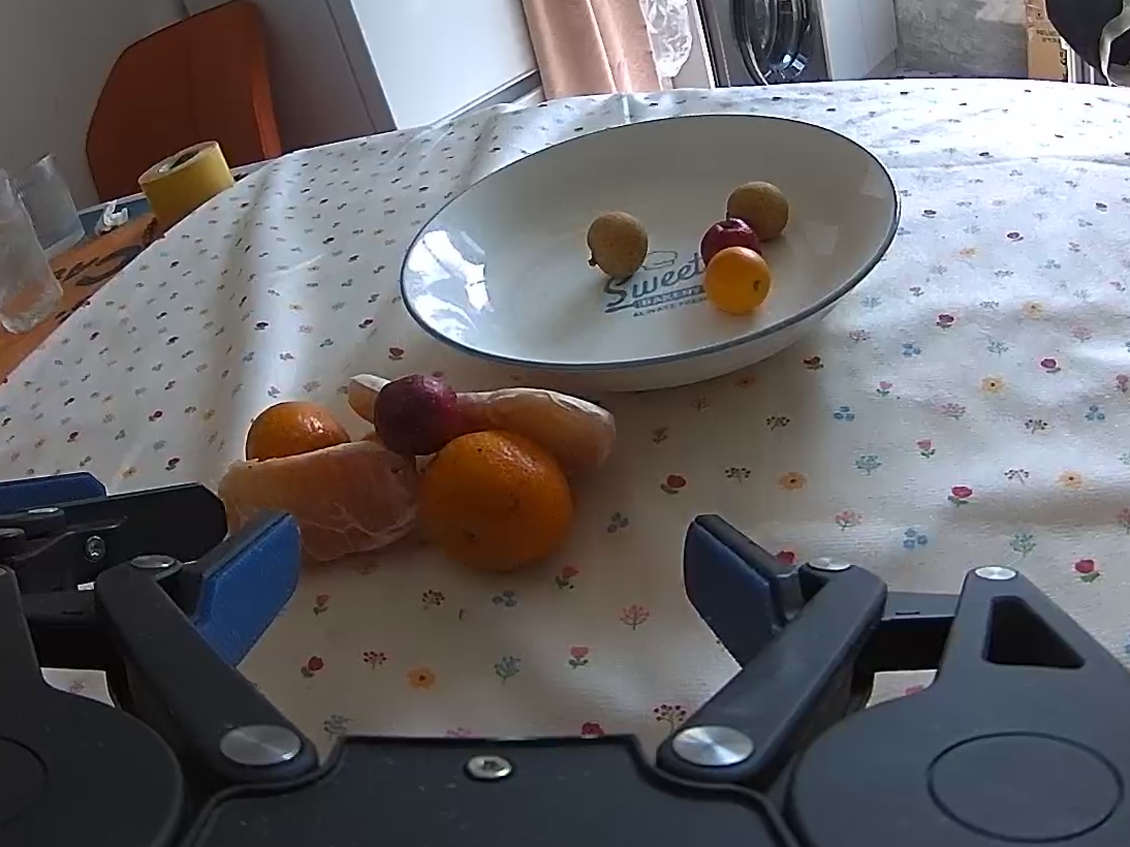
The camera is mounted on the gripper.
Edge to edge, the red fruit @ (416, 408) spans 26 millimeters.
Taking depth into account, the white plate @ (497, 278) and the yellow tape roll @ (193, 176) are 391 millimeters apart.
